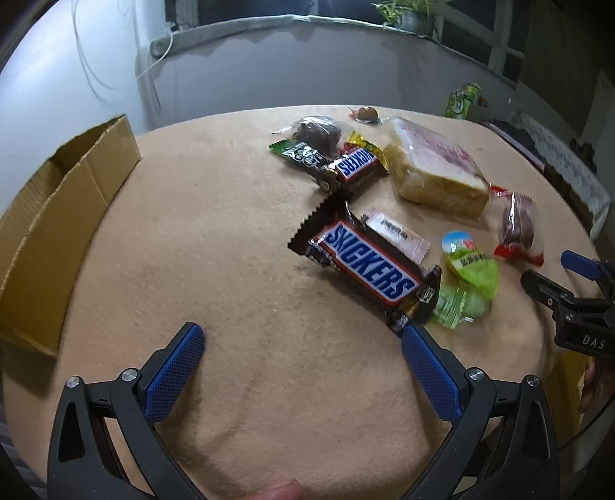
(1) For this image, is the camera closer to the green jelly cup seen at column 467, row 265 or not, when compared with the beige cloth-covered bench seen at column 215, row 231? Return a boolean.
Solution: true
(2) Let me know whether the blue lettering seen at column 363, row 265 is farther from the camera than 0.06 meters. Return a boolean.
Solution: true
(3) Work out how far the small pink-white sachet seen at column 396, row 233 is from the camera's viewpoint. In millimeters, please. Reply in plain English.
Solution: The depth of the small pink-white sachet seen at column 396, row 233 is 146 millimeters.
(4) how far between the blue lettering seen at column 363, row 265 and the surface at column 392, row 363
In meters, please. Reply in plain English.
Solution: The blue lettering seen at column 363, row 265 and the surface at column 392, row 363 are 0.051 meters apart.
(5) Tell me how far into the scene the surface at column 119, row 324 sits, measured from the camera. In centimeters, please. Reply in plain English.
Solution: From the viewpoint of this photo, the surface at column 119, row 324 is 10.6 centimeters away.
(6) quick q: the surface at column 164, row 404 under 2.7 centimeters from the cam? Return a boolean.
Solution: false
